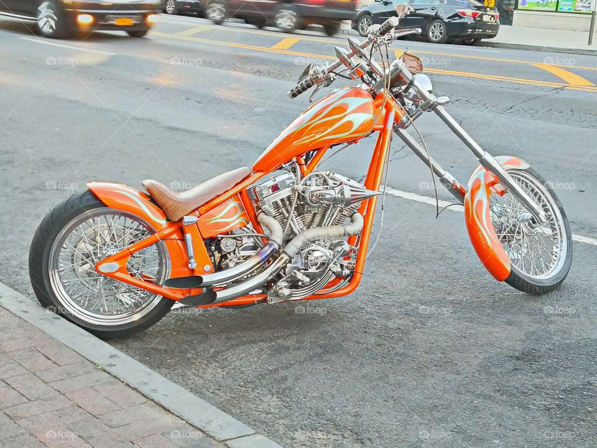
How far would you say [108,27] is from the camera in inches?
655

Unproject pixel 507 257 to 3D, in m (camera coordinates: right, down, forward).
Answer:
(1.29, 0.21, 4.75)

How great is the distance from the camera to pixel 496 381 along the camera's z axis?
3.97 metres

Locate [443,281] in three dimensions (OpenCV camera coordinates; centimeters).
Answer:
(98, 39, 521)

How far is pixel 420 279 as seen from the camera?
5.23 meters

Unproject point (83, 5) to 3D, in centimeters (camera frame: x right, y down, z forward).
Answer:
(-449, -454, 1603)

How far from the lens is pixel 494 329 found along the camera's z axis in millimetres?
4531

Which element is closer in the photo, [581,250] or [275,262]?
[275,262]

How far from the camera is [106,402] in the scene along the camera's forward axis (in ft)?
11.2

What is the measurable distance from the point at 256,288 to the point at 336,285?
52cm

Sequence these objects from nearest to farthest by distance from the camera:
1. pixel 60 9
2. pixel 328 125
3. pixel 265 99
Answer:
pixel 328 125 < pixel 265 99 < pixel 60 9

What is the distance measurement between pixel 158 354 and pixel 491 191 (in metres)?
2.30

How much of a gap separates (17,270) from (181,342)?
158cm

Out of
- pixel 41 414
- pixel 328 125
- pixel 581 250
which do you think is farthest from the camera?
pixel 581 250

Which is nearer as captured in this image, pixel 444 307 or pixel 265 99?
pixel 444 307

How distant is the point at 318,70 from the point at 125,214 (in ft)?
4.33

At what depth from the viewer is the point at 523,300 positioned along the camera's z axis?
4926 mm

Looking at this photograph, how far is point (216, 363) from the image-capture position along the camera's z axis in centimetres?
410

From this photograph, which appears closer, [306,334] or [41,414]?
[41,414]

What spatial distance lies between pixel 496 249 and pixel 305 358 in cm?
139

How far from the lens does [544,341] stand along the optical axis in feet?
14.4

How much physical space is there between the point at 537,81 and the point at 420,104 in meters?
9.28

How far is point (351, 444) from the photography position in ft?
11.2
